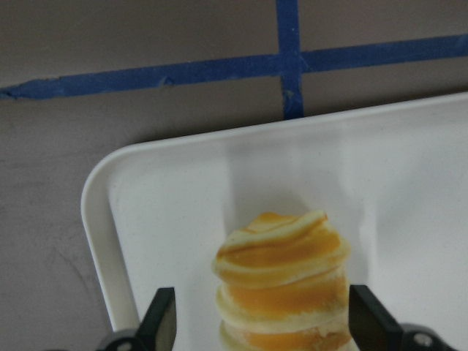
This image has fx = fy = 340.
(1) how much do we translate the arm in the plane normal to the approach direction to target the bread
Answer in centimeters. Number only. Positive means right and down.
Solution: [0.8, -1.2]
